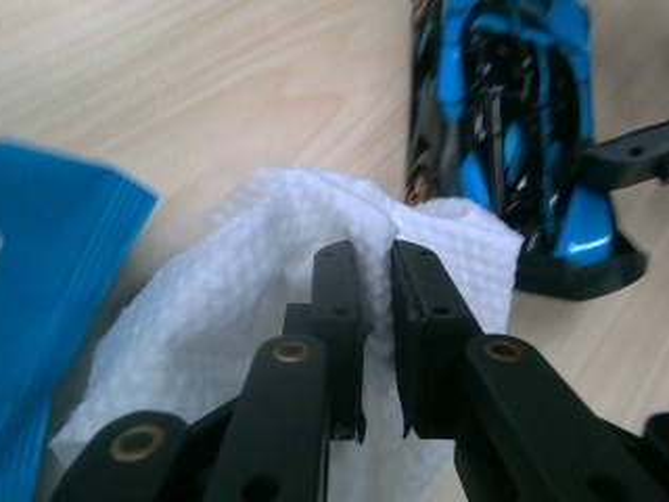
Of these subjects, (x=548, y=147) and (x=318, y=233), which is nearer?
(x=318, y=233)

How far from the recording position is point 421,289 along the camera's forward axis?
73 millimetres

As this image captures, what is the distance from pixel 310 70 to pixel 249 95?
26 millimetres

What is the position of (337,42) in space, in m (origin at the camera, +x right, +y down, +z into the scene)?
(0.001, -0.081, 0.177)

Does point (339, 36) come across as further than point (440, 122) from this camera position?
Yes

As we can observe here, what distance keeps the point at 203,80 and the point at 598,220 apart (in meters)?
0.139

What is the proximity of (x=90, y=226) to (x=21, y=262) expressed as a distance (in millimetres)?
16

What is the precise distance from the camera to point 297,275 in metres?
0.095

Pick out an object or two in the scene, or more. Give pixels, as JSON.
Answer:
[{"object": "white wet wipe", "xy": [231, 335]}]

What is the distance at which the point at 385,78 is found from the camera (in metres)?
0.177

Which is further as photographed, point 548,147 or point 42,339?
point 548,147

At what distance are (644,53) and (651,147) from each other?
13.3 cm

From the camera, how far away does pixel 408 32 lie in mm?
187

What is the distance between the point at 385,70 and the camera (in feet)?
0.586

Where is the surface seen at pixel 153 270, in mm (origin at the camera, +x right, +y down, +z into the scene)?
(-54, 6, 135)

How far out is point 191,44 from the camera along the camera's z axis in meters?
0.161

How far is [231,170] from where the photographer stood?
15.0 centimetres

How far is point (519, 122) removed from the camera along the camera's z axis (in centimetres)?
14.4
